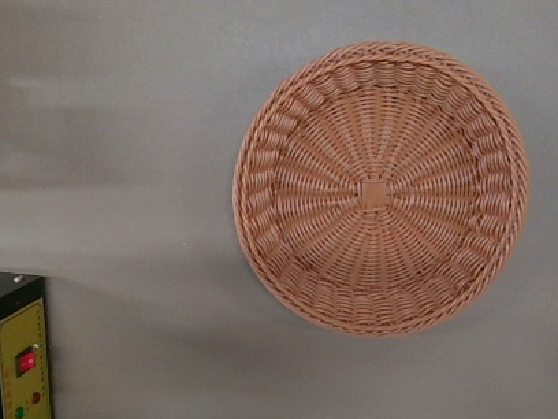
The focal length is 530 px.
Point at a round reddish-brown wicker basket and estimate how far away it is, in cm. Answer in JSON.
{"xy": [379, 192], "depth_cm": 56.9}
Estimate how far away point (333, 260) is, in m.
0.589
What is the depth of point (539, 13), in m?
0.527
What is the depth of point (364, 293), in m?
0.593
